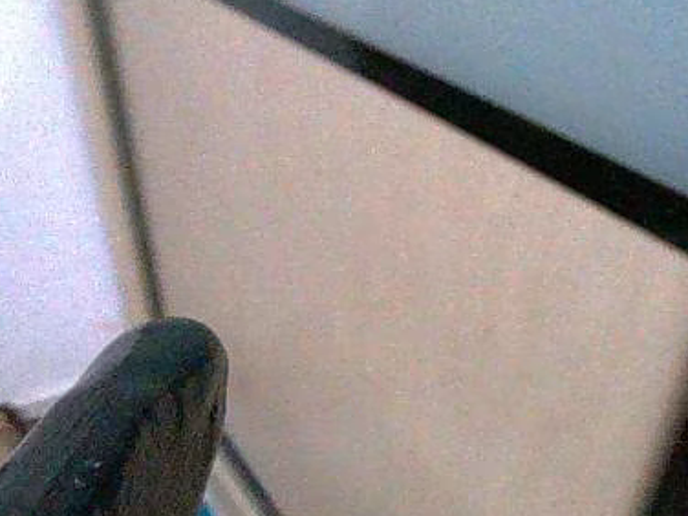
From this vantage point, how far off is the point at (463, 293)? 391mm
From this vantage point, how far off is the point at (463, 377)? 415mm
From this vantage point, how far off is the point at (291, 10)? 477mm
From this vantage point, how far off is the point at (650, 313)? 281mm
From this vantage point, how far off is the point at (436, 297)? 415mm
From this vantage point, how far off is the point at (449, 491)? 473mm
